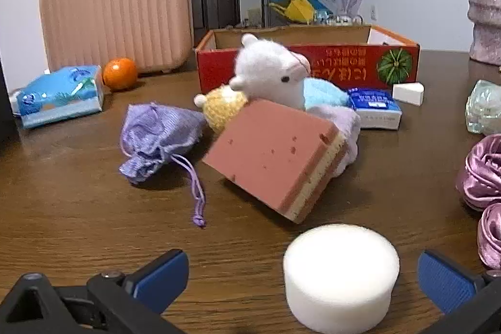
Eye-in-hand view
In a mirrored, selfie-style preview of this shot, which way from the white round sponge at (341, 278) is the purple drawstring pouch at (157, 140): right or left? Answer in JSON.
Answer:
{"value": "right"}
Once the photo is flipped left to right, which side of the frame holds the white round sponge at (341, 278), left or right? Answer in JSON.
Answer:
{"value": "left"}
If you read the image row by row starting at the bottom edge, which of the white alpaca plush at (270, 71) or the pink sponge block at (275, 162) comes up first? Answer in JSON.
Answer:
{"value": "the pink sponge block"}
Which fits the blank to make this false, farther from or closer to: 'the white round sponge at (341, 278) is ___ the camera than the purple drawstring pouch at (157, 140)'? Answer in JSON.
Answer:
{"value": "farther from"}
